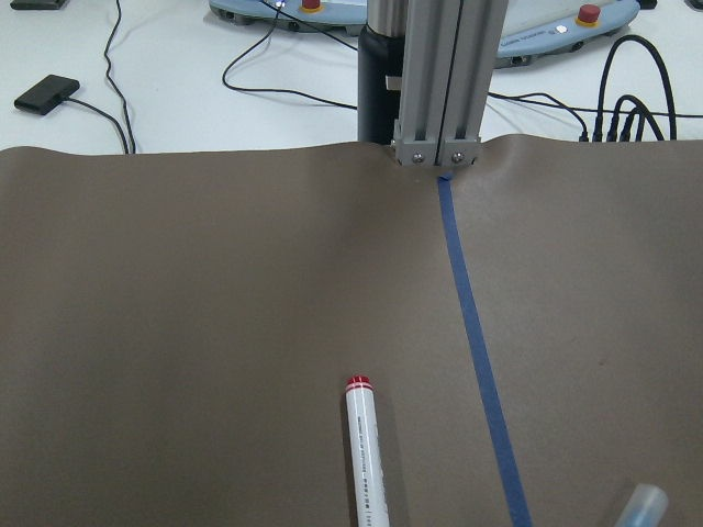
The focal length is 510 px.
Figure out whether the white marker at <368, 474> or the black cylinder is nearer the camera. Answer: the white marker
